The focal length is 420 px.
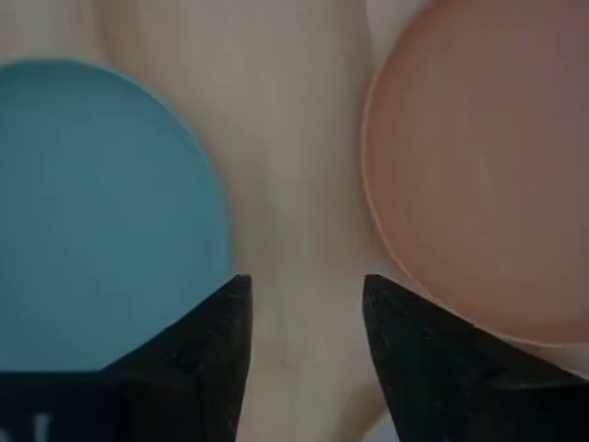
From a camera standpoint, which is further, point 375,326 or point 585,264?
point 585,264

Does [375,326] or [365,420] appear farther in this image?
[365,420]

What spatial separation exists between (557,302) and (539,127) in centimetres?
9.1

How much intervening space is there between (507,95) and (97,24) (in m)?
0.22

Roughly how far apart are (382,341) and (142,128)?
17.9 centimetres

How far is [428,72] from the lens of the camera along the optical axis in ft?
0.71

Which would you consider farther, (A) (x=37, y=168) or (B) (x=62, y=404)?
(A) (x=37, y=168)

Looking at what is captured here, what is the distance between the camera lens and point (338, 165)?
0.22 m

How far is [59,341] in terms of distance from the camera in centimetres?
22.7

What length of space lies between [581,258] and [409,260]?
89 mm

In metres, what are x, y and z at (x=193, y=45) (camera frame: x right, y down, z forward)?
(-0.054, -0.094, 0.220)

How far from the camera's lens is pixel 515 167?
0.715 feet

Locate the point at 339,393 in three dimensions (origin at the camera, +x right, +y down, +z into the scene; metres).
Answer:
(0.024, 0.094, 0.225)

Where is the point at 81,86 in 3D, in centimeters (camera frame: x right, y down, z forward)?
(-11.5, -7.3, 21.8)

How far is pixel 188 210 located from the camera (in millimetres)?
219

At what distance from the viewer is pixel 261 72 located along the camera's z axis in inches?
8.64

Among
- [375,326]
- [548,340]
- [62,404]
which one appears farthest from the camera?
[548,340]

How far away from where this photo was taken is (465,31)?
0.21 m

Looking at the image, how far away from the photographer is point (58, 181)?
0.730 feet

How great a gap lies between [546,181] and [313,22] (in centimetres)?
14.6

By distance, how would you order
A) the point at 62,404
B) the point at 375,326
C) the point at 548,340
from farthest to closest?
the point at 548,340
the point at 375,326
the point at 62,404

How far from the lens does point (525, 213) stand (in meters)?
0.22

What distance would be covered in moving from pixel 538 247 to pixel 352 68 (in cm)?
13.4
